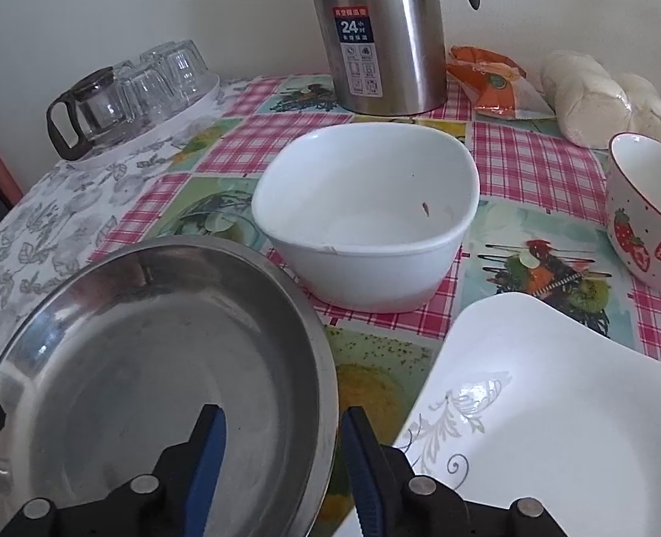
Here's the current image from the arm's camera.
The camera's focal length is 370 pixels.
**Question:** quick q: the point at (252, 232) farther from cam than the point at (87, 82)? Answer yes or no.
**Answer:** No

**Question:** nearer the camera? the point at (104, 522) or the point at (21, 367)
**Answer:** I'd say the point at (104, 522).

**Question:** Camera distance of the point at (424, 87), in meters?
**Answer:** Roughly 0.338 meters.

